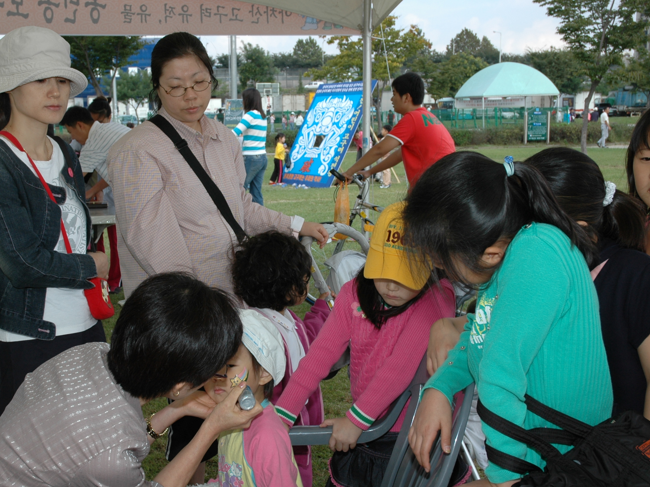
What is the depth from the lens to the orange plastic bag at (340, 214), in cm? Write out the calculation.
Opposite edges: (343, 182), (340, 239)
True size across the line of sight ≈ 38.5 cm
Size in the image = √((343 − 340)² + (239 − 182)²) = 57 px
Focal length ≈ 640 px
Depth = focal length × true size / size in the image = 640 × 38.5 / 57 = 432.3 cm
